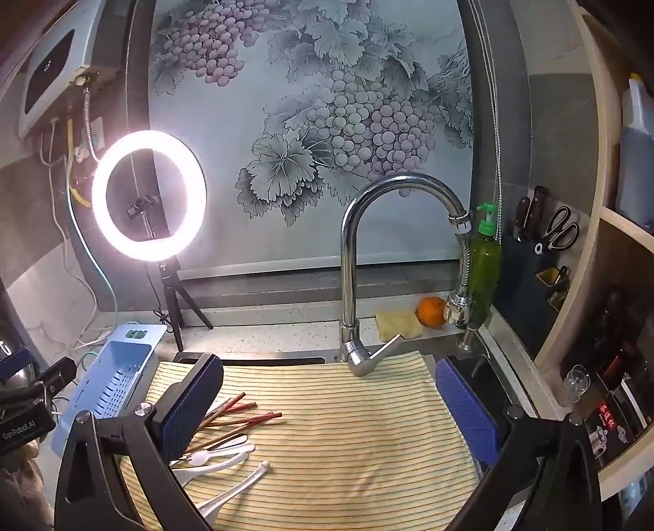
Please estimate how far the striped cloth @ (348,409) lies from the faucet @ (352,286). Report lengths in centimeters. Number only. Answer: 19.0
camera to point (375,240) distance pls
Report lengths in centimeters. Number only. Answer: 57.6
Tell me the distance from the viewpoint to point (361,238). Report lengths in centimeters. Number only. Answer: 57.4
